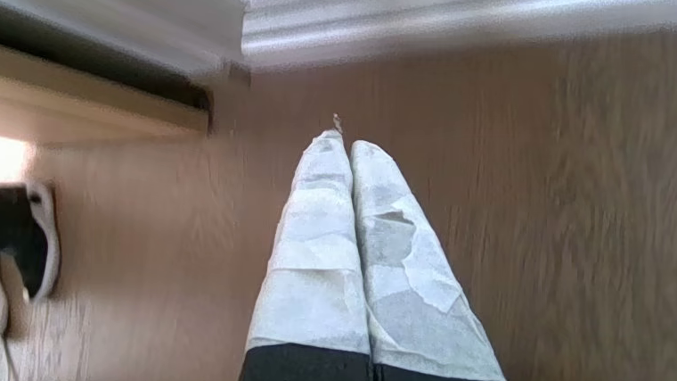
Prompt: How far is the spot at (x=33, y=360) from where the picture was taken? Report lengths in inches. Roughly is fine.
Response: Approx. 54 inches.

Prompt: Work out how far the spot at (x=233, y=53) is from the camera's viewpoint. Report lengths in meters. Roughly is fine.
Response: Approx. 0.99 meters.

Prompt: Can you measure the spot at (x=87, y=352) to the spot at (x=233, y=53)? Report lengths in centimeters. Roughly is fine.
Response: Approx. 76 centimeters.

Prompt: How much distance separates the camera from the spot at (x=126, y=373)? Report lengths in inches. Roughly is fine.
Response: Approx. 46 inches.

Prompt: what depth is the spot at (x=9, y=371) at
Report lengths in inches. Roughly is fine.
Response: Approx. 56 inches.

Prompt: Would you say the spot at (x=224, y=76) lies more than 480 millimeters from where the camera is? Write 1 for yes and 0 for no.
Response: 1

